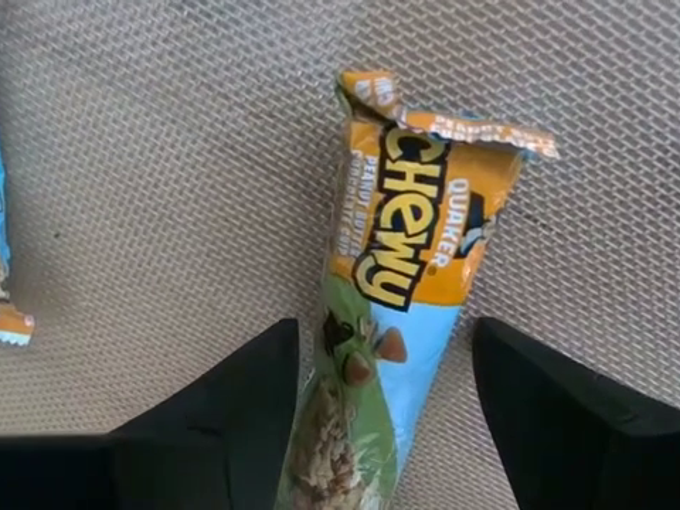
Operator: What's the distance from my viewpoint to the surface at column 534, row 278? Roughly is fine. Answer in a sentence.
Robot: The distance from the camera to the surface at column 534, row 278 is 105 millimeters.
Operator: How far from the camera would you say the surface at column 503, row 360 is? Roughly is fine. Answer in a sentence.
Robot: Judging by eye, the surface at column 503, row 360 is 87 millimeters from the camera.
Operator: Distance from the surface at column 503, row 360 to the surface at column 296, row 80? Roughly is fine. Answer in a sentence.
Robot: The straight-line distance between the surface at column 296, row 80 and the surface at column 503, row 360 is 71 millimeters.
Operator: What distance is the surface at column 585, row 272 from the camera at? Roughly is fine. Answer in a sentence.
Robot: The distance between the lens and the surface at column 585, row 272 is 103 millimeters.
Operator: What is the depth value of the surface at column 548, row 342? Roughly is fine. Answer in a sentence.
Robot: The distance between the lens and the surface at column 548, row 342 is 110 millimeters.
Operator: Please report the distance between the lens and the surface at column 296, row 80. Roughly is fine. Answer in a sentence.
Robot: The camera sees the surface at column 296, row 80 at a depth of 98 millimeters.
Operator: In this picture, how far from the camera is the surface at column 257, row 122? Roughly is fine. Answer in a sentence.
Robot: Along the camera's viewing axis, the surface at column 257, row 122 is 102 millimeters out.
